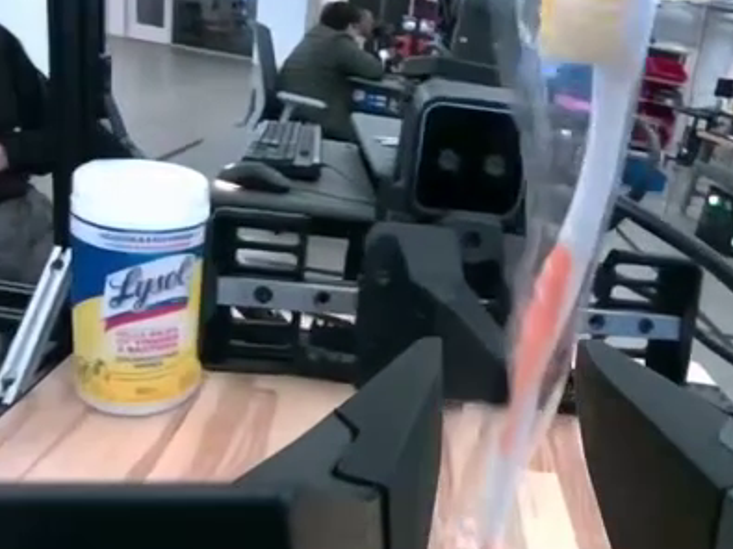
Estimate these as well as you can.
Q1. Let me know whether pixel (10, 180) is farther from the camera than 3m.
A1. No.

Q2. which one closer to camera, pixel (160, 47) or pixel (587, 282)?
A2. Pretty sure it's pixel (587, 282).

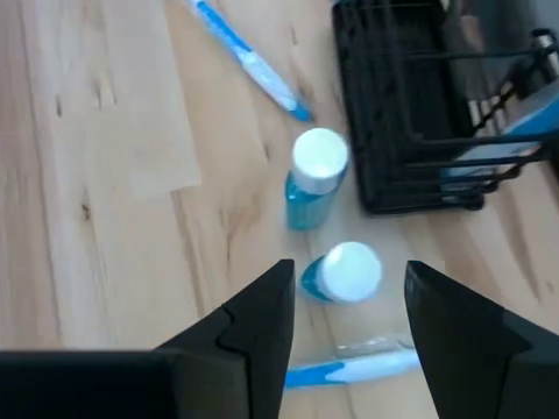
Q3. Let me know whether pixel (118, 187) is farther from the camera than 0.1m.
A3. Yes.

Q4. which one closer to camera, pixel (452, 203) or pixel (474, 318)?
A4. Pretty sure it's pixel (474, 318).

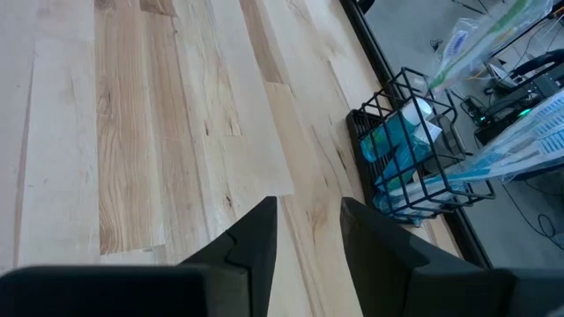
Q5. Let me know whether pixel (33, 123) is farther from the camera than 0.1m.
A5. Yes.

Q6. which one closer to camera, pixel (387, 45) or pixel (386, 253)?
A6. Pretty sure it's pixel (386, 253).

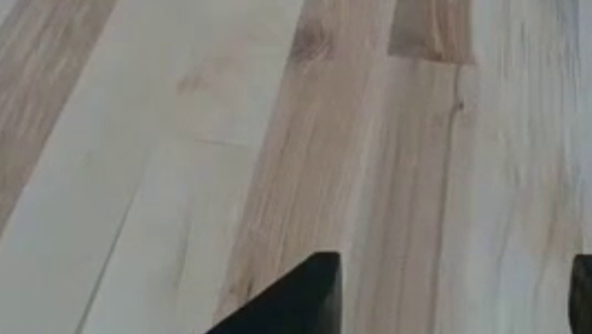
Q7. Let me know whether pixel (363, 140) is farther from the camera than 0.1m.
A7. Yes.

